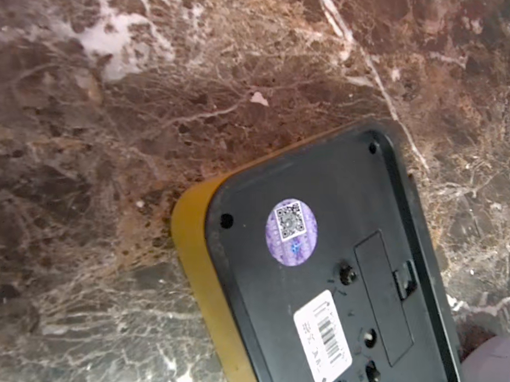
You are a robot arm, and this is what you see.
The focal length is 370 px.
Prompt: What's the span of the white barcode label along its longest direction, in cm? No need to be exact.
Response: 3 cm

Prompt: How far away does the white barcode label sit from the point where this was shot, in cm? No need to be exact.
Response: 14 cm

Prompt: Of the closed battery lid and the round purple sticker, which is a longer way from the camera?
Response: the closed battery lid

